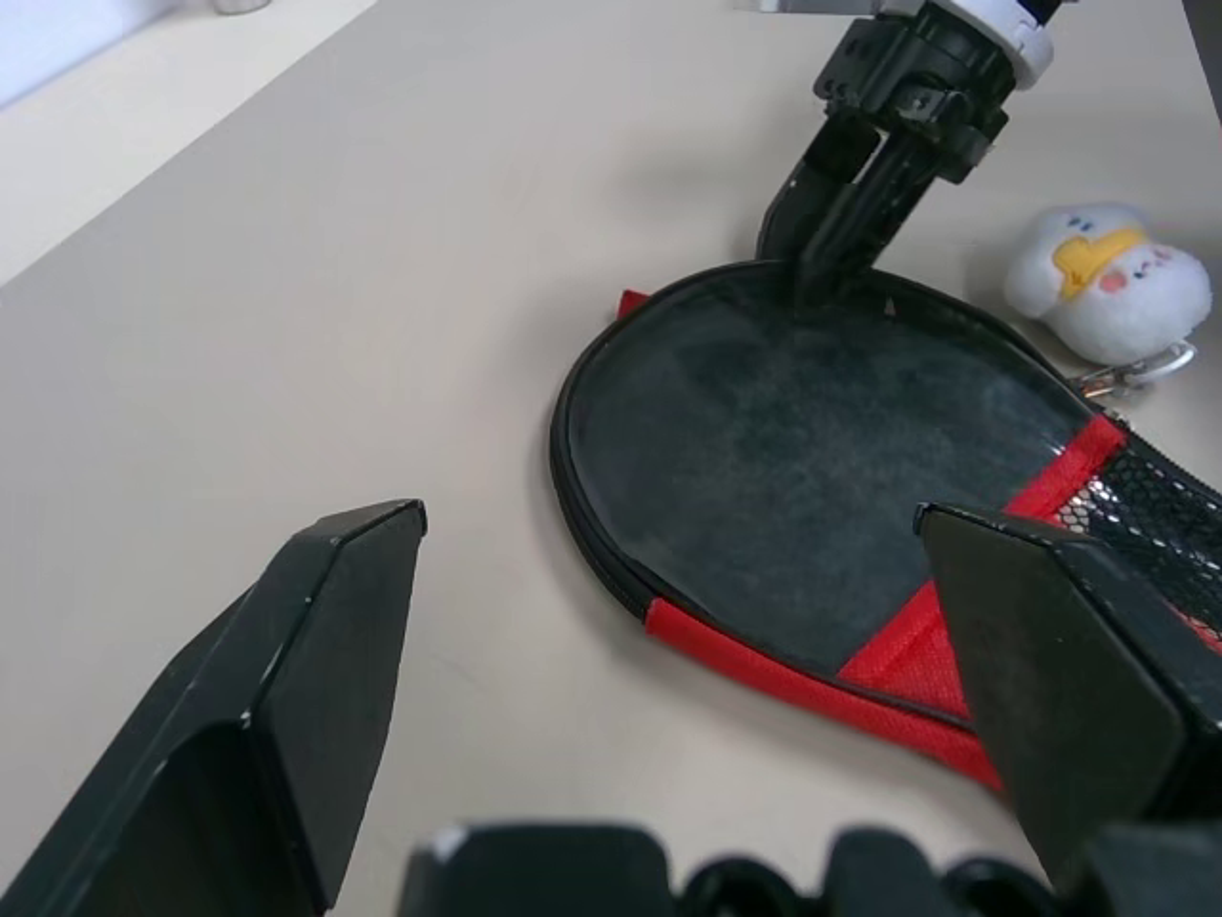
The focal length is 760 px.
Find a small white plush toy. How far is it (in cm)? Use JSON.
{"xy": [1117, 295], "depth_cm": 26.0}
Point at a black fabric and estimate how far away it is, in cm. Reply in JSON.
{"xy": [757, 447], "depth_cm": 26.2}
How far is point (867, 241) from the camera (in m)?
0.28
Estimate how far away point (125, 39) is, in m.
0.59
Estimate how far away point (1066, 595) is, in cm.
7.2
